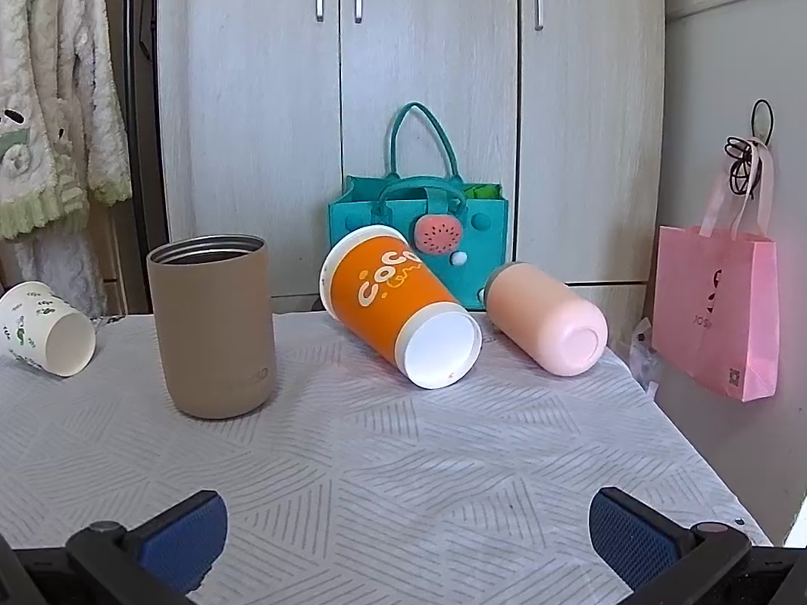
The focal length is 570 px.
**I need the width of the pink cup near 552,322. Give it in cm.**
About 5.5 centimetres

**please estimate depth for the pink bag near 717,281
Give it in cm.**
About 86.5 centimetres

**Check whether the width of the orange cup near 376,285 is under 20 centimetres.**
Yes

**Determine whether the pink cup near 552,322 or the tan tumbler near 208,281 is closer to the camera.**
The tan tumbler

